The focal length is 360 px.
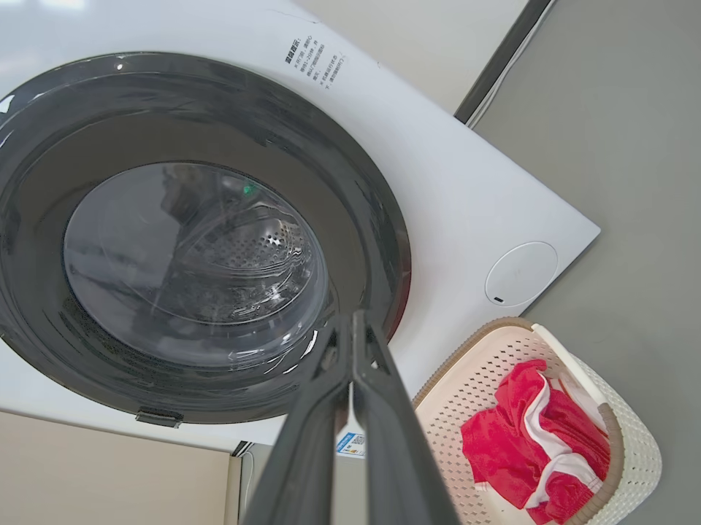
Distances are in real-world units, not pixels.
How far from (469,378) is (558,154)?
0.42m

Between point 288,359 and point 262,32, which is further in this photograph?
point 288,359

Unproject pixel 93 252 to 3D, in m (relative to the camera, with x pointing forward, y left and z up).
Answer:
(0.393, 0.287, 0.011)

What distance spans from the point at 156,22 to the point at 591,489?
1.857 feet

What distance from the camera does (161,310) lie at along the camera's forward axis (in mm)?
474

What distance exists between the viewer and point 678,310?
39.9 centimetres

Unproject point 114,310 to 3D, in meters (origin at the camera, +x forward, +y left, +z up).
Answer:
(0.445, 0.298, -0.061)

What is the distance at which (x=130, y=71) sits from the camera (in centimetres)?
26.9

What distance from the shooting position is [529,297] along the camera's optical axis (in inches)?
20.77

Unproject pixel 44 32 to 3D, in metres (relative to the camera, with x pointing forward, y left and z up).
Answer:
(0.280, 0.253, 0.191)

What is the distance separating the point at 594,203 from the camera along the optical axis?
0.53 m

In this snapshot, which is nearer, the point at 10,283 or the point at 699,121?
the point at 10,283

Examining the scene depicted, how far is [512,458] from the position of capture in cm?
45.1

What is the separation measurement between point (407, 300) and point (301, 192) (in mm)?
191

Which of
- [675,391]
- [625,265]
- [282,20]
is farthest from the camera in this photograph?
[625,265]

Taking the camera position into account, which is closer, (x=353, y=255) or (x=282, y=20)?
(x=282, y=20)

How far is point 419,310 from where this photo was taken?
50.6 centimetres

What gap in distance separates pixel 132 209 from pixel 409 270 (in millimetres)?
310

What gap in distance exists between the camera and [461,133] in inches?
14.61

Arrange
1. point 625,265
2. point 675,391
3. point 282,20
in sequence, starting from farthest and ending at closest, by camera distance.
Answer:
point 625,265, point 675,391, point 282,20

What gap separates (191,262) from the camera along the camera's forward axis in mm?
445

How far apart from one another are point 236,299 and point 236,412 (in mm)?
179

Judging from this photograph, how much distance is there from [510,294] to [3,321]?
630 mm
